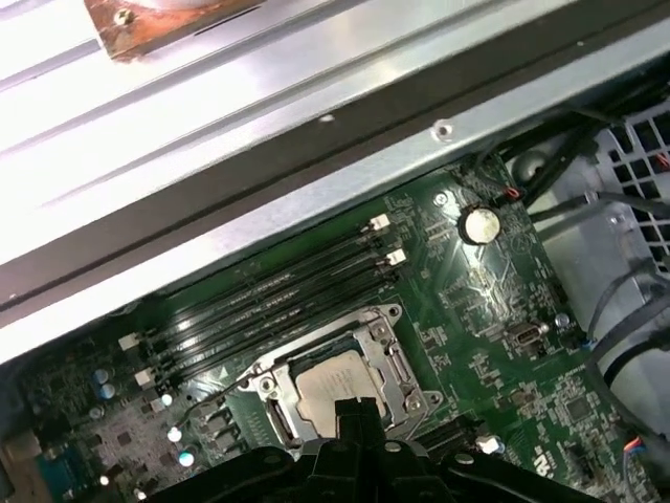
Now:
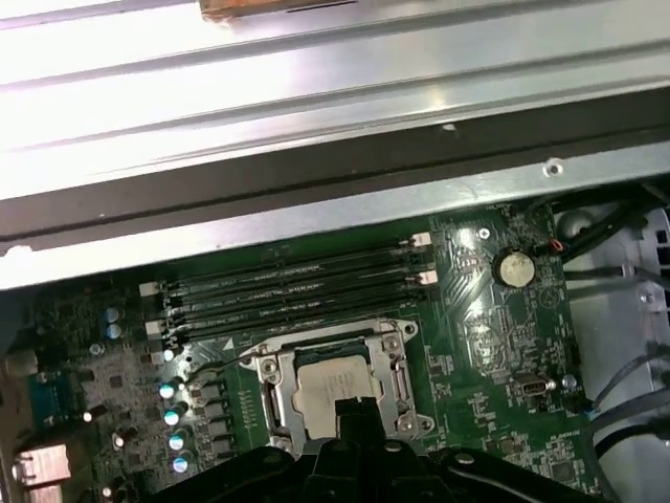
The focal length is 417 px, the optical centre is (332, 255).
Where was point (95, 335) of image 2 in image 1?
[92, 400]
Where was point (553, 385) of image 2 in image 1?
[545, 327]
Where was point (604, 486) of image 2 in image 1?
[622, 412]
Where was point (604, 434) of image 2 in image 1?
[609, 361]
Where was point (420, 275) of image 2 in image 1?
[387, 256]
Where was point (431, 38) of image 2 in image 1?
[342, 22]
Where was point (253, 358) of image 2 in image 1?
[250, 380]
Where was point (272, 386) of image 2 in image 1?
[275, 401]
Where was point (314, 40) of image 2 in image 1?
[229, 55]
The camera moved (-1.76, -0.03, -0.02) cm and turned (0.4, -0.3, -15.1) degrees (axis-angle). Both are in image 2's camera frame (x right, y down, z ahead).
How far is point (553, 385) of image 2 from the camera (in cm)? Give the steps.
Match in image 1: (545, 327)
Lens distortion: small
With the camera's turn undone = (545, 327) rotated by (-0.4, 0.3, 15.1) degrees = (521, 384)
Parallax in x = 521 - 553 = -32 px
Pixels from centre = 521 - 332 = 189 px
Depth = (focal length * move right - pixels from centre * move ahead) / parallax = (417 * (-1.76) - 189 * (-0.02)) / (-32) = (-733.92 - (-3.78)) / (-32) = -730.14 / (-32) = 22.8 cm
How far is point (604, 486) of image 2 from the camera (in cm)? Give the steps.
Match in image 1: (622, 412)
Lens distortion: small
With the camera's turn undone = (622, 412) rotated by (-0.4, 0.3, 15.1) degrees = (574, 487)
Parallax in x = 574 - 604 = -30 px
Pixels from centre = 574 - 332 = 242 px
Depth = (focal length * move right - pixels from centre * move ahead) / parallax = (417 * (-1.76) - 242 * (-0.02)) / (-30) = (-733.92 - (-4.84)) / (-30) = -729.08 / (-30) = 24.3 cm
